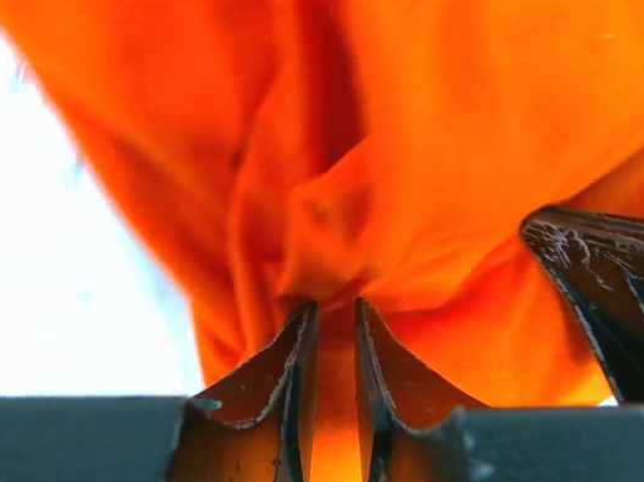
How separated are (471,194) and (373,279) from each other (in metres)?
0.039

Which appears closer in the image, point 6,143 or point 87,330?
point 6,143

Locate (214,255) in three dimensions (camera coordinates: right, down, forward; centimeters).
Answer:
(-2.9, 0.4, 13.3)

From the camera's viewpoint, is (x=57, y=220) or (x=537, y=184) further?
(x=537, y=184)

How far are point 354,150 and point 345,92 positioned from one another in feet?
0.049

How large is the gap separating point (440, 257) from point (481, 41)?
0.063 metres

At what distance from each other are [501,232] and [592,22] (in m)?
0.067

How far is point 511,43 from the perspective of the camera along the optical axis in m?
0.133

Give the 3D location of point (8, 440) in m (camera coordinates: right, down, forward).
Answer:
(-0.021, 0.013, 0.033)

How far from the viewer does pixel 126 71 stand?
0.115 m

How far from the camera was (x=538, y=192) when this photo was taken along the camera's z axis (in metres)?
0.155

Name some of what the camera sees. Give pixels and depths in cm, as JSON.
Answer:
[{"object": "orange-red t-shirt", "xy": [430, 142], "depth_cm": 13.1}]

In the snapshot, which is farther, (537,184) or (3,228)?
(537,184)

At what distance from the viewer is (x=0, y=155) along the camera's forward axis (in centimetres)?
12.0

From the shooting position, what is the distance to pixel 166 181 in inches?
4.94

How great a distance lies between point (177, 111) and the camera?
0.398ft

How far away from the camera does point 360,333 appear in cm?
12.1

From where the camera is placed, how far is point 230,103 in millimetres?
124
